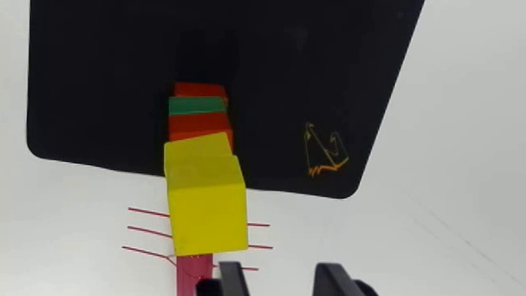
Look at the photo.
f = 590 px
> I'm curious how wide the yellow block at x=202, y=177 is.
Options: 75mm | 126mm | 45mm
45mm
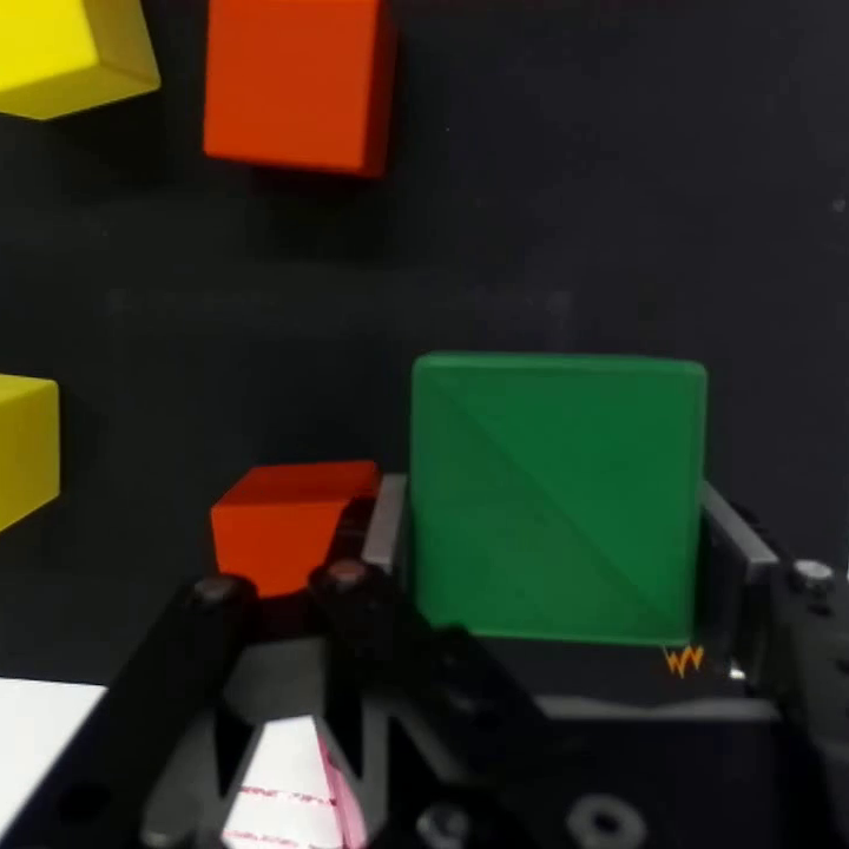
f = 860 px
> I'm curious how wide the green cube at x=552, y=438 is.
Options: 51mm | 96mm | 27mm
51mm
